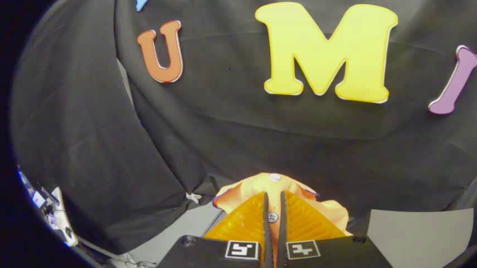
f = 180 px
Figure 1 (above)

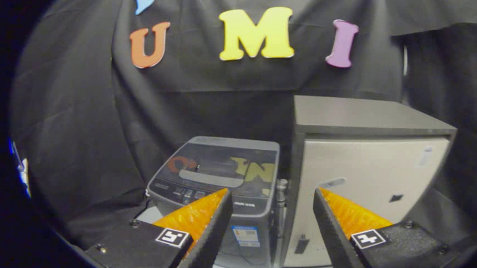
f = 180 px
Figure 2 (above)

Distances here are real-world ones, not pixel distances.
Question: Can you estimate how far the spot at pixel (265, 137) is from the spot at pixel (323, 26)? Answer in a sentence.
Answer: distance from the spot at pixel (323, 26) to the spot at pixel (265, 137) is roughly 13.4 inches

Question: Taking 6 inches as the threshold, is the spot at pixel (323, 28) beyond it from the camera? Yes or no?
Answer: Yes.

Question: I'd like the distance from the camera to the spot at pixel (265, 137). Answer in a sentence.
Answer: As far as I can tell, the spot at pixel (265, 137) is 17.2 inches from the camera.

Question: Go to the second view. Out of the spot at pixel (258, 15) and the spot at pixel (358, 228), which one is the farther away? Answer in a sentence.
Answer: Of the two, the spot at pixel (258, 15) and the spot at pixel (358, 228), the farther is the spot at pixel (258, 15).

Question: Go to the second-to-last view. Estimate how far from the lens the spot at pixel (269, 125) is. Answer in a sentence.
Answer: From where the picture was taken, the spot at pixel (269, 125) is about 24.9 inches away.

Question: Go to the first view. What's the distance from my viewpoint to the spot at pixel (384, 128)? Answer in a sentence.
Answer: The scene depth at the spot at pixel (384, 128) is 16.5 inches.

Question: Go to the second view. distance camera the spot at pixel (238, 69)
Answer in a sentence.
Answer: The spot at pixel (238, 69) has a depth from the camera of 14.9 inches.

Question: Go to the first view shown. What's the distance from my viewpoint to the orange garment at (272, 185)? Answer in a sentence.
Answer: Along the camera's viewing axis, the orange garment at (272, 185) is 6.0 inches out.

